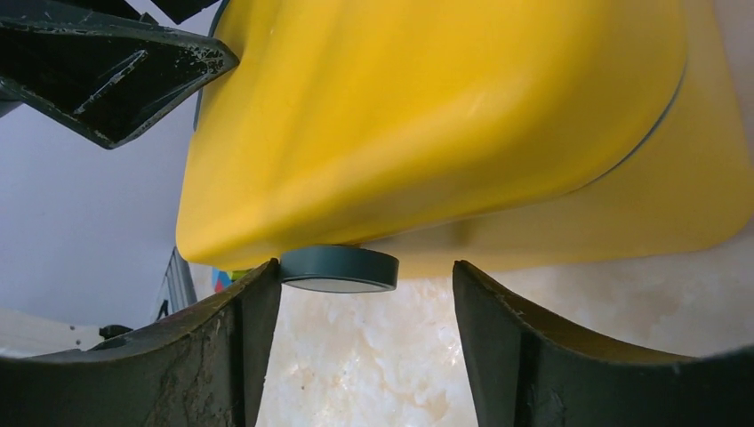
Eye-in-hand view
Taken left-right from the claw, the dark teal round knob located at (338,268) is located 0.3 inches left.
